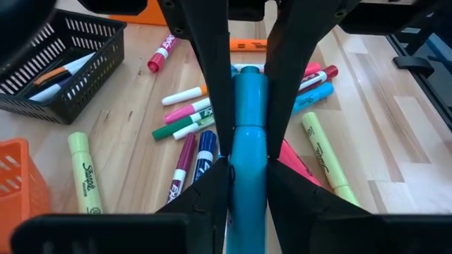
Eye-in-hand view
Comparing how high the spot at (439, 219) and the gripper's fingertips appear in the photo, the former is lower.
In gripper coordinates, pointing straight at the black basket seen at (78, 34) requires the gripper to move up.
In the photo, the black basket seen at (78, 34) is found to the left of the gripper.
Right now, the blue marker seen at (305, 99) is 20.8 centimeters from the gripper tips.
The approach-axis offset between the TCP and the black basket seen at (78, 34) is 24.8 centimeters.
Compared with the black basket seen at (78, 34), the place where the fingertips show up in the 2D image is lower.
